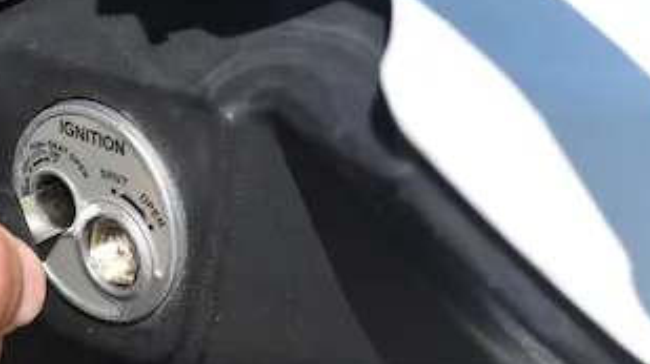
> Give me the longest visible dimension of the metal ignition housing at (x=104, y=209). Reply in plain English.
Tip to tip, the metal ignition housing at (x=104, y=209) measures about 49 mm.
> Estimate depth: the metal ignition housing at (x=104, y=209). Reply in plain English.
The metal ignition housing at (x=104, y=209) appears at a camera distance of 466 mm.
